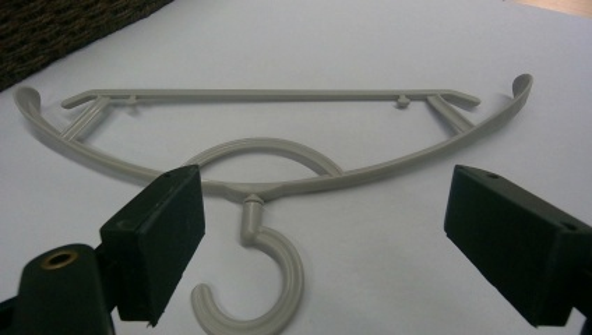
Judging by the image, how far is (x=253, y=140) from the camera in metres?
0.24

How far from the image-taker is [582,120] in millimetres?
239

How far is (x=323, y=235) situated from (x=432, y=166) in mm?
97

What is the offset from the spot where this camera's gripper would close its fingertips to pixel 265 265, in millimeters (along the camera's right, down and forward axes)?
(-27, 53, 71)

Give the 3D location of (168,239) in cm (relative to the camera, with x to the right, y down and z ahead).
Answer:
(-3.1, 1.8, 7.3)

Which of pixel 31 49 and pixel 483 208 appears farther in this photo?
pixel 31 49

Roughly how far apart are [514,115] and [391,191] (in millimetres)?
129

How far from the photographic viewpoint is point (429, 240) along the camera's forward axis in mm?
190

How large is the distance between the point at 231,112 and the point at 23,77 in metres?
0.21

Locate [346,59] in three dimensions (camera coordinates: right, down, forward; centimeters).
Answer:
(5.0, -10.4, 29.4)

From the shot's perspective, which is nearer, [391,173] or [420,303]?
[420,303]

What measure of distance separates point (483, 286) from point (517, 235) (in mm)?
127

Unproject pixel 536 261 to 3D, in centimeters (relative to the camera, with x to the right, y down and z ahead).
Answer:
(5.4, 2.1, 6.7)

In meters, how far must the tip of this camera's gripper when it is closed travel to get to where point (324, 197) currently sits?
0.10

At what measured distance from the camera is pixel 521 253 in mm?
71

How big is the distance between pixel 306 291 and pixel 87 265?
0.444 feet

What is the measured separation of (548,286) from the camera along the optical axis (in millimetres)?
66

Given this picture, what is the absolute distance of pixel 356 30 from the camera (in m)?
0.32

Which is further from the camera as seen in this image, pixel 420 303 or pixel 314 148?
pixel 314 148

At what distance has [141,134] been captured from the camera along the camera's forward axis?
0.814 ft

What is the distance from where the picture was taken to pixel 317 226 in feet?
0.65

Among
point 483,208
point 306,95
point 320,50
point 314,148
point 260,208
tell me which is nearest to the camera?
point 483,208

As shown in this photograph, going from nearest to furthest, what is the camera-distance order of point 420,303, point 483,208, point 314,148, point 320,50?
point 483,208 → point 420,303 → point 314,148 → point 320,50

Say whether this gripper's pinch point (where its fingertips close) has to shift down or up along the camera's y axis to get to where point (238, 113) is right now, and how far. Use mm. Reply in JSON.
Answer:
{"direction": "up", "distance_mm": 52}

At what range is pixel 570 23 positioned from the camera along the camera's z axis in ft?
1.02

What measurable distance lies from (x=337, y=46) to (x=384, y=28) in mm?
61

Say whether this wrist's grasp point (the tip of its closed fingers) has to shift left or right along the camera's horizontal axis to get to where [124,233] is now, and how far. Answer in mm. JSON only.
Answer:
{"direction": "left", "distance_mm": 44}
